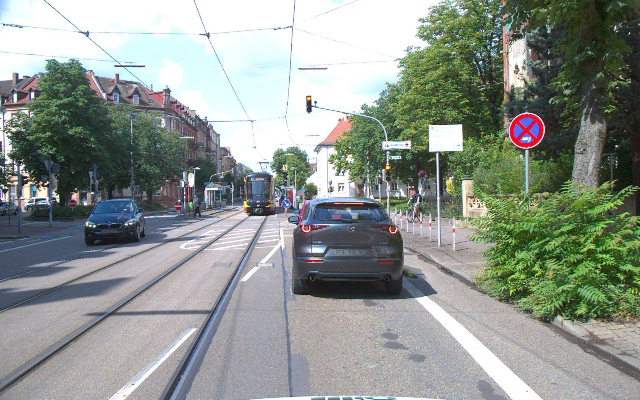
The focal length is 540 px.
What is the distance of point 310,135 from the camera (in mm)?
62836

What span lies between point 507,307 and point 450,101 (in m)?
26.9

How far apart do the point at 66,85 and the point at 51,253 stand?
35.6 metres

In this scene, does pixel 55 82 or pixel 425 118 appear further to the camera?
pixel 55 82

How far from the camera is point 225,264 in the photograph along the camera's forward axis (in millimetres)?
12288

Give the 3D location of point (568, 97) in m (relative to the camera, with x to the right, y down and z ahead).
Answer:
(3.73, -1.46, 8.24)

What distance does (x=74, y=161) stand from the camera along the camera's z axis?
47.2m

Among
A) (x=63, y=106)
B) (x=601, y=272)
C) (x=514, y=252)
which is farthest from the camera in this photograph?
(x=63, y=106)

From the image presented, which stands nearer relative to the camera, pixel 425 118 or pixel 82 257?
pixel 82 257

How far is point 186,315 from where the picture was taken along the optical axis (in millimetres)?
6995

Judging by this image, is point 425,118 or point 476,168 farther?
point 425,118

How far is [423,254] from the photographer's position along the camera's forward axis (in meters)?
15.5

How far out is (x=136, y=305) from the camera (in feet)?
25.2

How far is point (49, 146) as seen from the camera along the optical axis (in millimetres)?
45543

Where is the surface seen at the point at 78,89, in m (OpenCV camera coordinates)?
(-21.86, -9.03, 47.70)

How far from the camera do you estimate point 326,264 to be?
8024mm

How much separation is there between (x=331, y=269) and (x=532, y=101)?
8.90m

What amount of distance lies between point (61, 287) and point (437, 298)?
21.8 feet

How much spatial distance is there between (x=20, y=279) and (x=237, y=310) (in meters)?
5.96

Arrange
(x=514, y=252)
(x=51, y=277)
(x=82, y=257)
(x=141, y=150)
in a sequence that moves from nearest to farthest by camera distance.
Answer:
(x=514, y=252)
(x=51, y=277)
(x=82, y=257)
(x=141, y=150)

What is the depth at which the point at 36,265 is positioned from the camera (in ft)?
43.3

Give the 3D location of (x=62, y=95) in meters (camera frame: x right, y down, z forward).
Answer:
(-23.07, -8.53, 47.35)

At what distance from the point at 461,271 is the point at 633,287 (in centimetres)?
503
